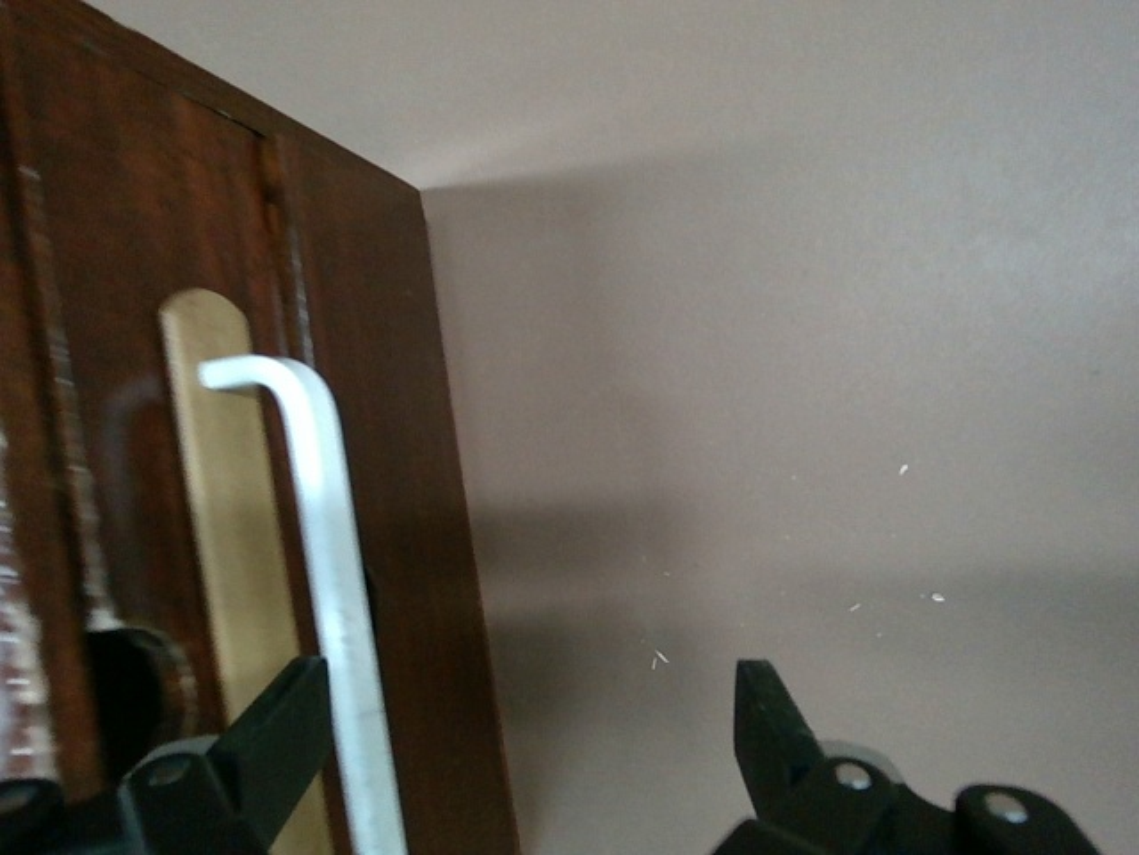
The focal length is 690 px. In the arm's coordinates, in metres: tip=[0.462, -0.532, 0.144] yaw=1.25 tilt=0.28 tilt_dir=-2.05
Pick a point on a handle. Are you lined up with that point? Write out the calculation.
Handle: pixel (314, 437)
Going straight down, the gripper lands at: (648, 556)
Error right in the picture ≈ -0.063 m
Error up in the picture ≈ 0.061 m
Picture right, in the arm's axes = (cos(yaw), sin(yaw)) = (cos(1.25), sin(1.25)) = (0.315, 0.949)
Picture up, in the arm's axes = (-sin(yaw), cos(yaw)) = (-0.949, 0.315)
Move = error right * picture right + error up * picture up = -0.063 * (0.315, 0.949) + 0.061 * (-0.949, 0.315) = (-0.078, -0.041) m
Target = tip + move = (0.462, -0.532) + (-0.078, -0.041) = (0.384, -0.573) m
Distance to move = sqrt((-0.078)^2 + (-0.041)^2) = 0.088 m
Lined up (within 0.02 m)? 0.088 >= 0.02, so no
